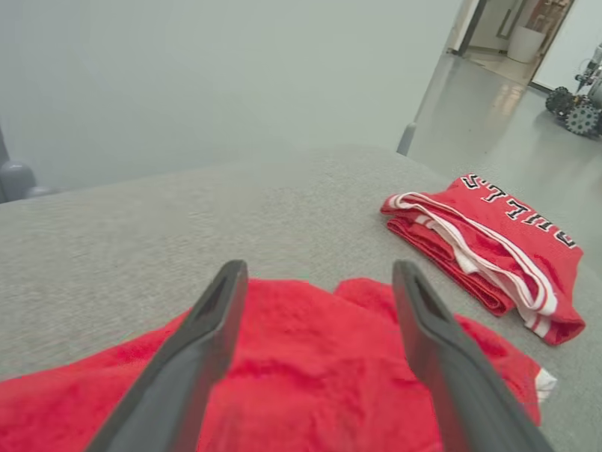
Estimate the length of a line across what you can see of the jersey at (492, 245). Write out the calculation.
Physical size ≈ 16.1 cm
Edges: (420, 192), (573, 306)
Size in the image = √((573 − 420)² + (306 − 192)²) = 191 px
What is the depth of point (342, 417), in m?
0.16
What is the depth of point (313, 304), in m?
0.20
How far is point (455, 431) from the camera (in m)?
0.07
